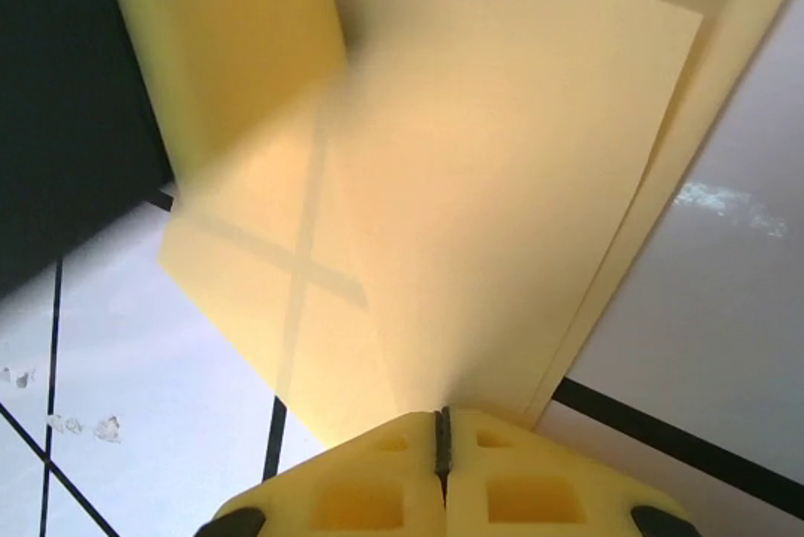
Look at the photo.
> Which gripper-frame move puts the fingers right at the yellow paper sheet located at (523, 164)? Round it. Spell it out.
Right by one centimetre, then up by four centimetres, then forward by one centimetre
